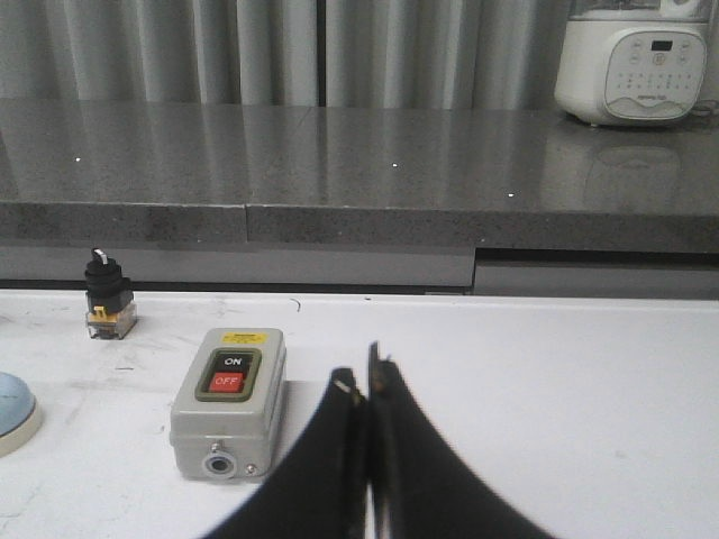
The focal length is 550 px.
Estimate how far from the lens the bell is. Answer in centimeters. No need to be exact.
Not in view

Give a pixel on a white appliance, and its distance along the optical axis in centimeters.
(636,62), 82 cm

Need depth of the spot at pixel (287,423) from the camera. Answer in centimeters. No need to be exact.
38 cm

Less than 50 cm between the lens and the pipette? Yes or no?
No pipette in view

